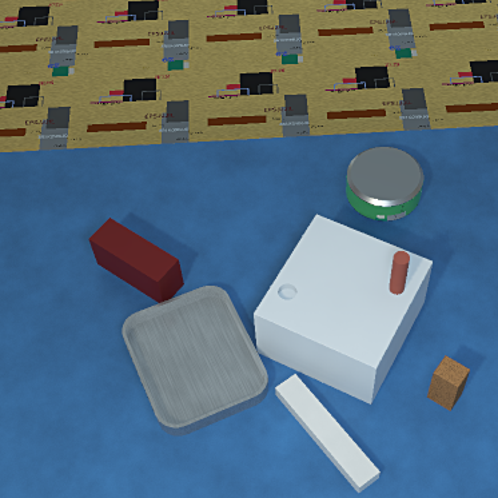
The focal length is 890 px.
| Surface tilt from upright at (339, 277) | 90° |
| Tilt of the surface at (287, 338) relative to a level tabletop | 90° |
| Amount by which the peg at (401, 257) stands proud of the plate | 51 mm |
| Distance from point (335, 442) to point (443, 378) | 118 mm |
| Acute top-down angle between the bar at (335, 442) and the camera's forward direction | 31° |
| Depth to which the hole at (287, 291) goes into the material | 9 mm |
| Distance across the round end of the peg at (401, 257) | 15 mm |
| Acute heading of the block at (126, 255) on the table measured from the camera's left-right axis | 37° |
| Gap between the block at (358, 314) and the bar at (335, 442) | 11 mm |
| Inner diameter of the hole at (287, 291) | 18 mm |
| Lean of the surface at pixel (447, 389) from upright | 1° |
